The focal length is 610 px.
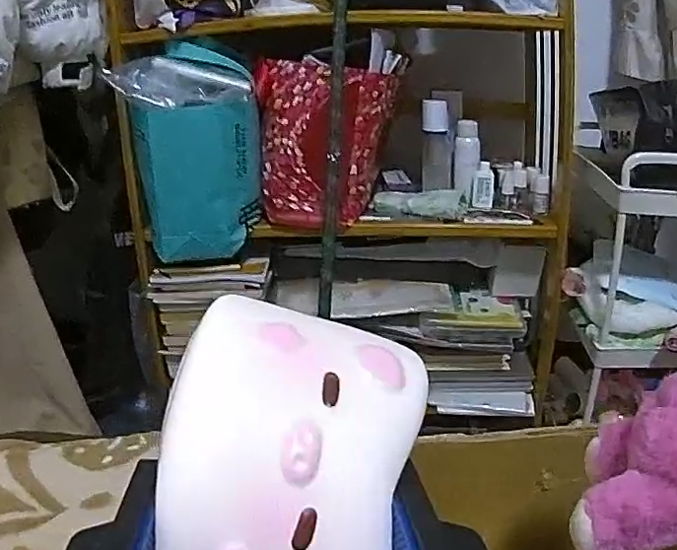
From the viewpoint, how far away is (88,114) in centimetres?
101.0

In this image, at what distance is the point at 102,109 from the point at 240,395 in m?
1.045

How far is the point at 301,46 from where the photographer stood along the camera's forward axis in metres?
0.875

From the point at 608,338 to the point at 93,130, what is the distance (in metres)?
0.925

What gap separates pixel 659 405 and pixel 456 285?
0.863 meters

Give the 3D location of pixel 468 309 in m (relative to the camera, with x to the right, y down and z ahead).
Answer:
(0.218, 0.055, 1.002)

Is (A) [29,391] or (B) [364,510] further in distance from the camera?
(A) [29,391]

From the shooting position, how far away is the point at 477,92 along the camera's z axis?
1.095 metres

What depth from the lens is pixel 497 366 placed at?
1.027 metres

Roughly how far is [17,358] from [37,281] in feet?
0.449

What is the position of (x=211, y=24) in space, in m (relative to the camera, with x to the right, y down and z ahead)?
(-0.179, -0.374, 0.833)

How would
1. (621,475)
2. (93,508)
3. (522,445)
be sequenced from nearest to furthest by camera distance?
(621,475) < (522,445) < (93,508)

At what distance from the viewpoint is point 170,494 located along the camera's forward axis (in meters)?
0.094

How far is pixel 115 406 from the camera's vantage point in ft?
3.563

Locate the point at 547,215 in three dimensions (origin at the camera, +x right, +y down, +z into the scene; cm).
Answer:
(33.5, -9.8, 93.4)

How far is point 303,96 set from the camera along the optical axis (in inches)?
33.66

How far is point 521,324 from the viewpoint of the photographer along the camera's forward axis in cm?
98.9

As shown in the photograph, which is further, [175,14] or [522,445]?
[175,14]

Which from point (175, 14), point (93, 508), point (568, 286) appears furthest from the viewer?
point (568, 286)

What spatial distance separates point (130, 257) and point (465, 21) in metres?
0.669

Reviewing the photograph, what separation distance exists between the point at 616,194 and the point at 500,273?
30.6 cm

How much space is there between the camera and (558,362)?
107.5 centimetres

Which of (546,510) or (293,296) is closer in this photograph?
(546,510)
